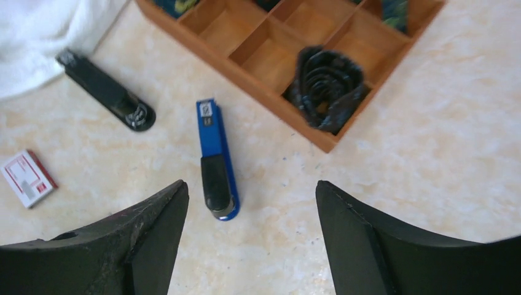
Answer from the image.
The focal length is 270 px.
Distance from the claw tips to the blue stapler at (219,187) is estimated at 14.1 cm.
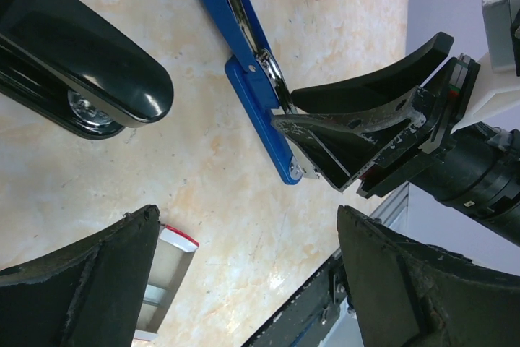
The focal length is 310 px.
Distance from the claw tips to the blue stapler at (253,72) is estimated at 13.1 cm.
